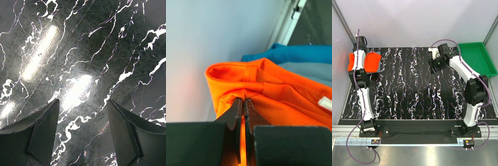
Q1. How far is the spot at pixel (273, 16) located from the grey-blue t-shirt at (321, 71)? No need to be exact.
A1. 13 cm.

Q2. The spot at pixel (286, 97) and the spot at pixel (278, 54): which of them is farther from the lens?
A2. The spot at pixel (278, 54).

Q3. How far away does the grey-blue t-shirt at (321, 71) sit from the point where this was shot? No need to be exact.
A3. 15 cm.

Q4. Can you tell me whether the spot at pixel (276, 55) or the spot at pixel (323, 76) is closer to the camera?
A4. The spot at pixel (323, 76).

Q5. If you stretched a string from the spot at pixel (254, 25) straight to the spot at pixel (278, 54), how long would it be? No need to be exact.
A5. 6 cm.

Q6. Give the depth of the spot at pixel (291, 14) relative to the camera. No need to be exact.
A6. 21 cm.

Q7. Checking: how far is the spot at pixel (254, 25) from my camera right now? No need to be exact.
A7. 20 cm.

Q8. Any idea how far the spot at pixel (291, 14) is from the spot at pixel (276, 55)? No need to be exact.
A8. 7 cm.

